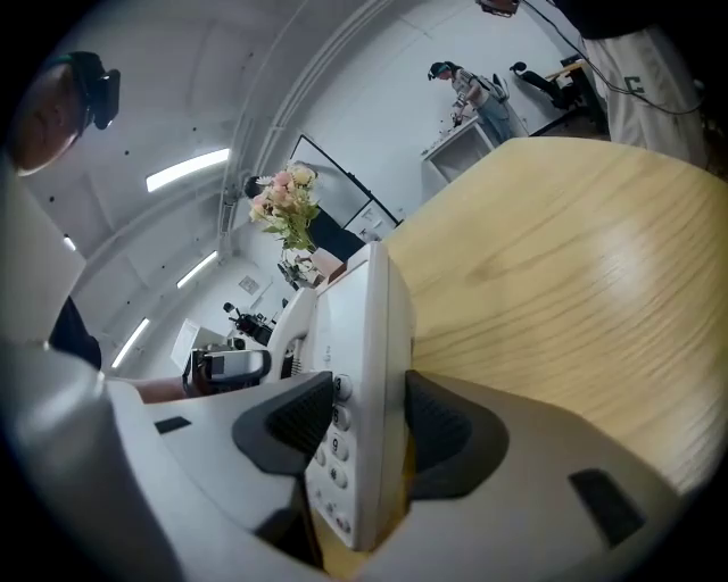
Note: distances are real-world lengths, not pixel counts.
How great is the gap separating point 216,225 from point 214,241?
20.94 inches

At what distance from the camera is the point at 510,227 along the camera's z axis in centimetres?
17.5

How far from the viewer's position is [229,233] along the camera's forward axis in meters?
3.775

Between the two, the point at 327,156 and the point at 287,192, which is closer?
the point at 287,192

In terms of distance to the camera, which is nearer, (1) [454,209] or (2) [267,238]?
(1) [454,209]

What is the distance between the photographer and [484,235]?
8.22 inches

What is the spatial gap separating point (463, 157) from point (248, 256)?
6.650 metres

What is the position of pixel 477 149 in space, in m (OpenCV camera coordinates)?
(1.660, -2.121, 1.918)

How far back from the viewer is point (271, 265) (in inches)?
210.57

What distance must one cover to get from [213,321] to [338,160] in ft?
17.906

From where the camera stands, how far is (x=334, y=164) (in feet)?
4.392

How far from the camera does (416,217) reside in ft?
1.473

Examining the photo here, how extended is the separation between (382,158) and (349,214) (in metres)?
1.653

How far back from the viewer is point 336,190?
153.5 cm

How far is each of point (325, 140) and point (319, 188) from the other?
1.819 meters

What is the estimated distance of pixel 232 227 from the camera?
11.646 ft

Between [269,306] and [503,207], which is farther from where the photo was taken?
[269,306]

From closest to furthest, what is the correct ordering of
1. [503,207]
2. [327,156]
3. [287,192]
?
[503,207], [287,192], [327,156]

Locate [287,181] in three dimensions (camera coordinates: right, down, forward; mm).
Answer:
(-166, -223, 303)

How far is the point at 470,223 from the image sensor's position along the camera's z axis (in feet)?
0.806

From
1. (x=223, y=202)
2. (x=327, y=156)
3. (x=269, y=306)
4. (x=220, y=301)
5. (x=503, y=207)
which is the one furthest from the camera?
(x=269, y=306)

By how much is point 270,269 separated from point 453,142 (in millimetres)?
6116

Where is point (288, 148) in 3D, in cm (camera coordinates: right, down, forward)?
(-153.2, -273.4, 261.7)
